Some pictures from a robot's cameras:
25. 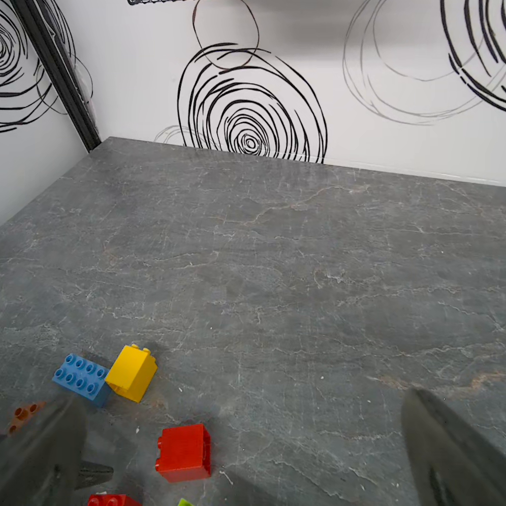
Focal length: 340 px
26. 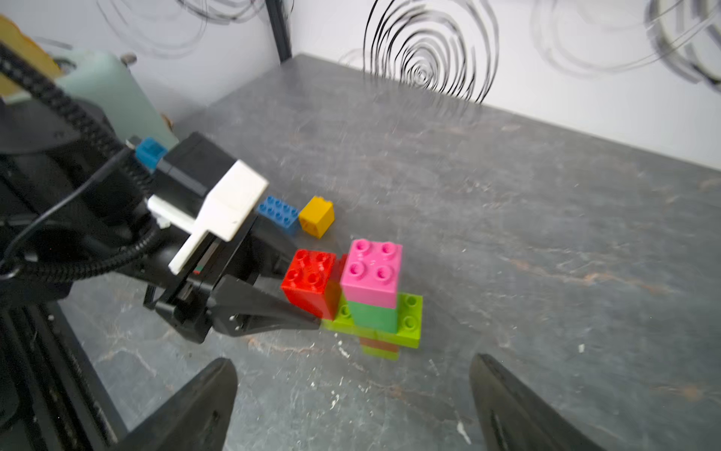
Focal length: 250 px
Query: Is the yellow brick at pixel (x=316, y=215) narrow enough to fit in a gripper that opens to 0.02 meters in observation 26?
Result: no
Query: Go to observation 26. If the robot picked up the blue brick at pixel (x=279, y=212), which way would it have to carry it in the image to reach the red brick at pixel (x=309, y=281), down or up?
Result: down
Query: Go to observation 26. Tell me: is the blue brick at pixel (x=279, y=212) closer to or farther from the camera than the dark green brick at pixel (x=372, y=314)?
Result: farther
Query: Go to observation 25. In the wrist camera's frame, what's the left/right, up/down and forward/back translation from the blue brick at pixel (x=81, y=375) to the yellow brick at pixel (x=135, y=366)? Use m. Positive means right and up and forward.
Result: (0.065, 0.016, -0.016)
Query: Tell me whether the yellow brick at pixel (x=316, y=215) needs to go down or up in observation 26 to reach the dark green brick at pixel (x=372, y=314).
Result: down
